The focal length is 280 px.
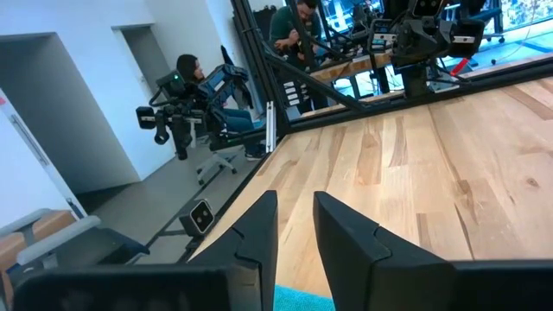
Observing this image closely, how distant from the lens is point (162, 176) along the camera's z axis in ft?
12.712

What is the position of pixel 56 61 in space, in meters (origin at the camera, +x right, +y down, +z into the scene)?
(-2.640, -1.118, 3.371)

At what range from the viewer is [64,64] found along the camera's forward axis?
3.372 meters

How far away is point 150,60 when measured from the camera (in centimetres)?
455.0

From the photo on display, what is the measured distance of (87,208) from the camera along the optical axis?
3712mm

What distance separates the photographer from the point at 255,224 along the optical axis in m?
0.076

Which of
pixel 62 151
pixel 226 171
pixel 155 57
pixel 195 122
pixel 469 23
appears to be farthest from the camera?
pixel 155 57

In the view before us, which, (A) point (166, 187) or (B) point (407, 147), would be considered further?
(A) point (166, 187)

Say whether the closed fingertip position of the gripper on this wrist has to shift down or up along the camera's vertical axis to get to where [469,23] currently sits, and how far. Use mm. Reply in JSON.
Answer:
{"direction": "up", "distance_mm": 241}

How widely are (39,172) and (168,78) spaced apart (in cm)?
298.4

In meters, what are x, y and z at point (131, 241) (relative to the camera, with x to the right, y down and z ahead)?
(-0.672, 0.409, 1.314)

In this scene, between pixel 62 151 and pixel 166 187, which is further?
pixel 62 151

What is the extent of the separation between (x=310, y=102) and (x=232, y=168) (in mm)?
1571

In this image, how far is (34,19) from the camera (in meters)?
3.102

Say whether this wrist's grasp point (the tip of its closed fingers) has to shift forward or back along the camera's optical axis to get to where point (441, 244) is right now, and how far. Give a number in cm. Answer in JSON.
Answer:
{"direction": "forward", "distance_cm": 18.4}

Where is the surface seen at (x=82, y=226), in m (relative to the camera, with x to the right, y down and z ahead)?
(-0.728, 0.274, 1.056)

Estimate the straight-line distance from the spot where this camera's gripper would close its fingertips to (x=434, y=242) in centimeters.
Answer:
26.0

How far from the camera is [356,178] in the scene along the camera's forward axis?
0.475m

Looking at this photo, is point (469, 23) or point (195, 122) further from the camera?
point (195, 122)

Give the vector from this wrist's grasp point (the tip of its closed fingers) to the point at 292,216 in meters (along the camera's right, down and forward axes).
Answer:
(0.016, 0.078, 0.328)

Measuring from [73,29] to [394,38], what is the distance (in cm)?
418.9

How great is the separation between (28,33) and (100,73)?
0.771m

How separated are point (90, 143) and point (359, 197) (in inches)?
166.75

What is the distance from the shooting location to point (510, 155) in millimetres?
388

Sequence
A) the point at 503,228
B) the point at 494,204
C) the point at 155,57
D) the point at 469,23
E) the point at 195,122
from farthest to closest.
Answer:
the point at 155,57, the point at 195,122, the point at 469,23, the point at 494,204, the point at 503,228

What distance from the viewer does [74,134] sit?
3730 millimetres

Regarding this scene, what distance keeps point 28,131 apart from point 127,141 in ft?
3.391
